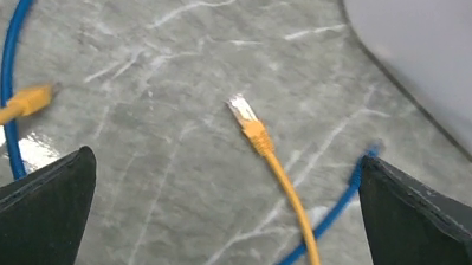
How far ahead of the fingertips, in the direction they point, is the yellow plug at <250, 117>?

Measured along the approach axis, the fingertips are short of the yellow plug at <250, 117> by 4 inches.

